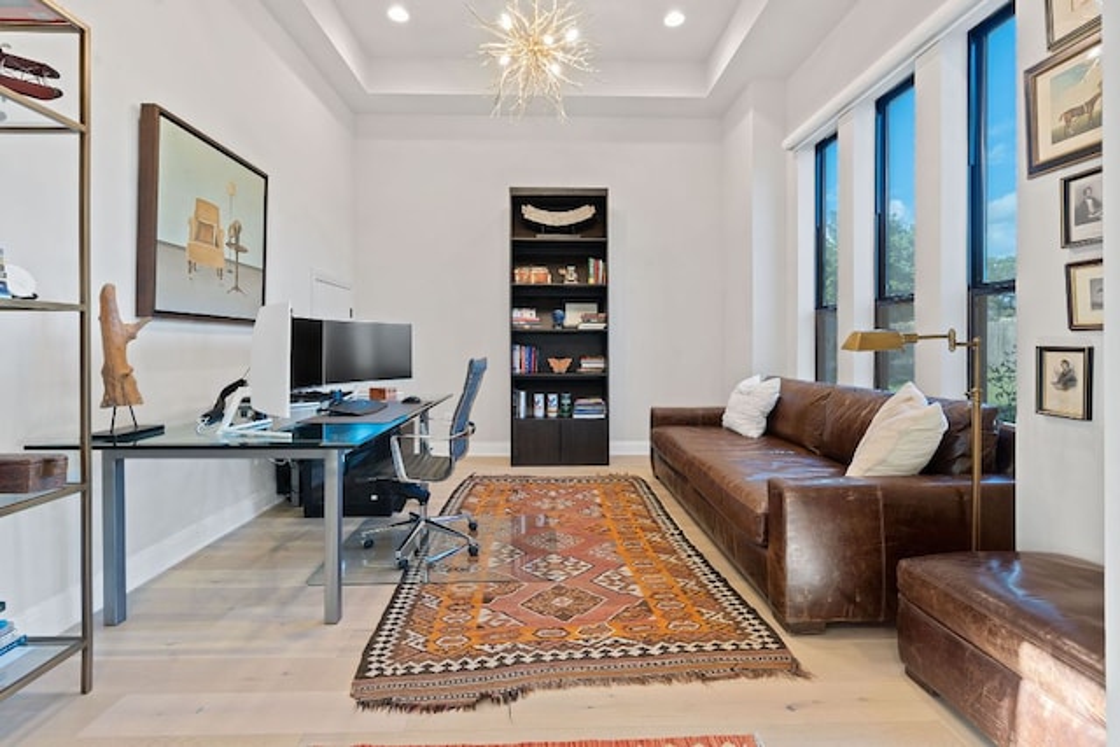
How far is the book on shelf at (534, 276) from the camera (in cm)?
548.8
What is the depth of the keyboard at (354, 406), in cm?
342.1
